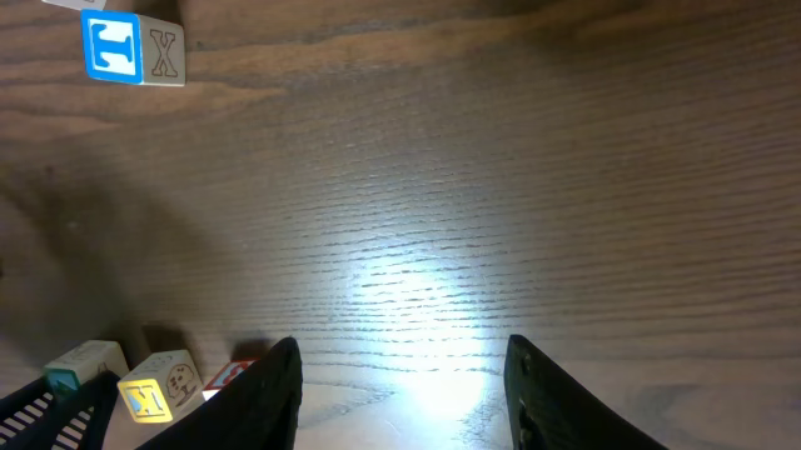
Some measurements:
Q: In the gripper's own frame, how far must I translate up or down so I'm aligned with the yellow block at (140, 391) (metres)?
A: Move the gripper 0.122 m down.
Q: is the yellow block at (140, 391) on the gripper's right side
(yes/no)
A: No.
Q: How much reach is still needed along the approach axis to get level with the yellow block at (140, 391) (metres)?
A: The yellow block at (140, 391): 0.105 m.
